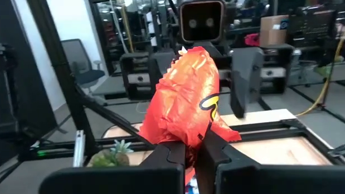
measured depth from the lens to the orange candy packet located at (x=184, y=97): 3.5 inches
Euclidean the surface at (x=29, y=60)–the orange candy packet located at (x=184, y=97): 108.2 inches
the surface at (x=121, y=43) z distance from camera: 140.8 inches
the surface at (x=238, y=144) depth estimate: 23.7 inches
